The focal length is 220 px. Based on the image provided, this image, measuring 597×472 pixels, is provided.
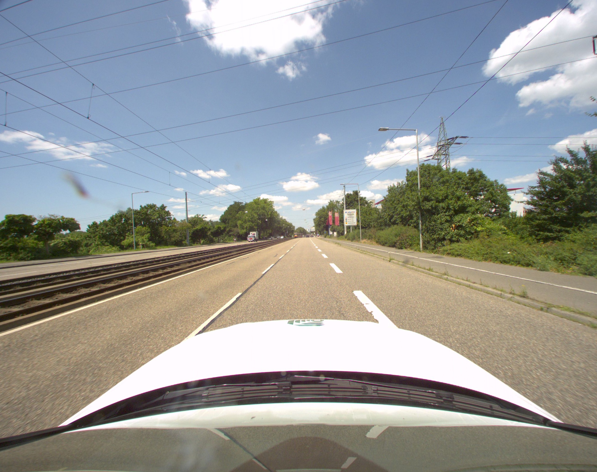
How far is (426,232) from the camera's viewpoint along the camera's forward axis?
14.6 metres

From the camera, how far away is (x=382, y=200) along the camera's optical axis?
37083 mm

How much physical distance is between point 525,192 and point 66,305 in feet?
82.8

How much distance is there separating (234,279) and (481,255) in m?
10.6

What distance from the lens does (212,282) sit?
7.29 metres

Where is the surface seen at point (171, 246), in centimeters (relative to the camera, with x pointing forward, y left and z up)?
(4165, 2444, -223)

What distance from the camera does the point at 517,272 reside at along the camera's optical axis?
697 centimetres

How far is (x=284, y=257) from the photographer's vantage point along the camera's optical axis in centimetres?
1466

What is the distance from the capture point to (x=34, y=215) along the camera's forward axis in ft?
69.1

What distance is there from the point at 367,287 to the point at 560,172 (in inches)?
735

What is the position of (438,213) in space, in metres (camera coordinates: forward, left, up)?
(13.64, -8.30, 1.26)

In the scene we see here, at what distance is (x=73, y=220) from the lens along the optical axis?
77.1 ft

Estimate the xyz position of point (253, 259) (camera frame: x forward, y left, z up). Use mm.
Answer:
(13788, 3014, -1524)

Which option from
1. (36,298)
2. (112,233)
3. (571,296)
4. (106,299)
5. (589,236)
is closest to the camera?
(571,296)

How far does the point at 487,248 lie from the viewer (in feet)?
32.8

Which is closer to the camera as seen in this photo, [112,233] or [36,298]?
[36,298]

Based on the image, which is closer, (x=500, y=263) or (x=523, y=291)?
(x=523, y=291)

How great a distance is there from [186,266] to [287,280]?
22.8ft

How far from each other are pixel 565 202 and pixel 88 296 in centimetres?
2396

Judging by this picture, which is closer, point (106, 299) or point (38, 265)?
point (106, 299)

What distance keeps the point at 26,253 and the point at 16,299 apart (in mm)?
22497

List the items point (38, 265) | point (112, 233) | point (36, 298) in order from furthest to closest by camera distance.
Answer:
point (112, 233) → point (38, 265) → point (36, 298)

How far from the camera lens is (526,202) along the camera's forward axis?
16.6m
